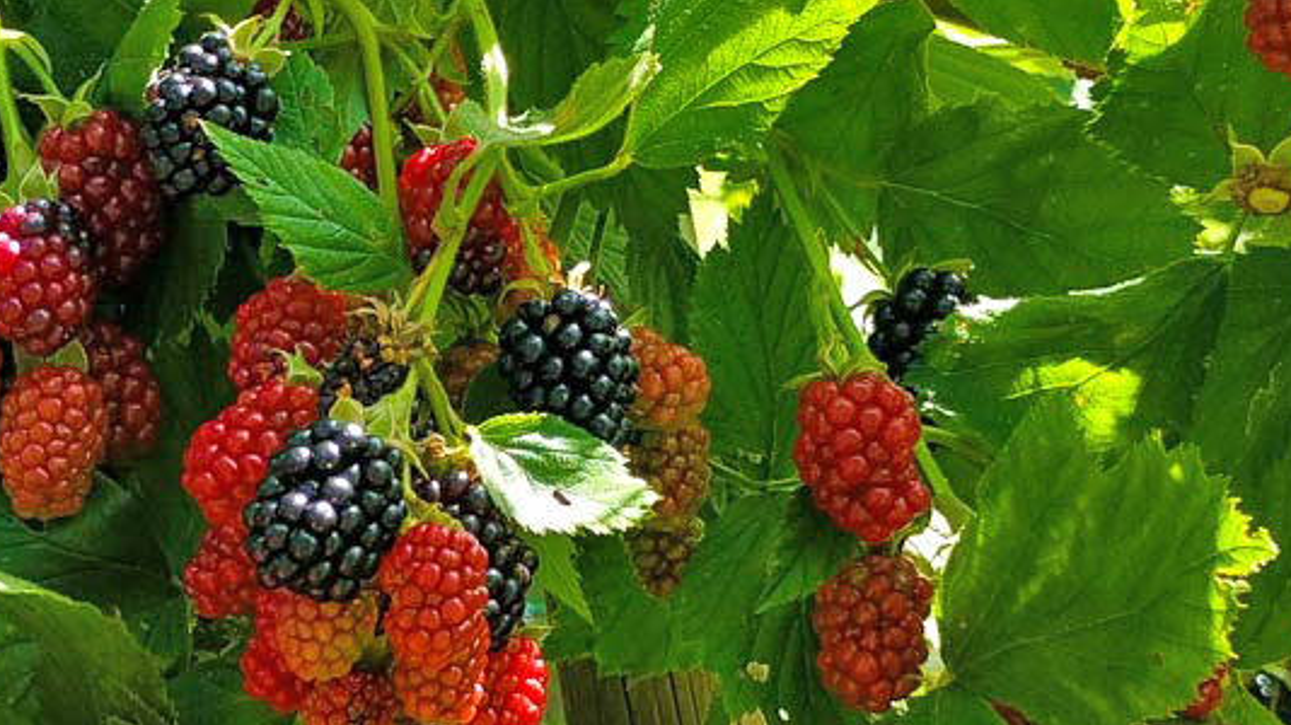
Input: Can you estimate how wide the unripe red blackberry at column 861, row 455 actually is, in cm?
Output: Something like 1.7 centimeters.
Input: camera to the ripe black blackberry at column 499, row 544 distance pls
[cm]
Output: Somewhere near 38.1 centimeters.
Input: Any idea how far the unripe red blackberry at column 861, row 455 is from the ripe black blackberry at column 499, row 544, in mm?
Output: That's roughly 55 millimeters.
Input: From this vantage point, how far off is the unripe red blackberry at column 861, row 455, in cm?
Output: 40.2 centimeters, roughly.
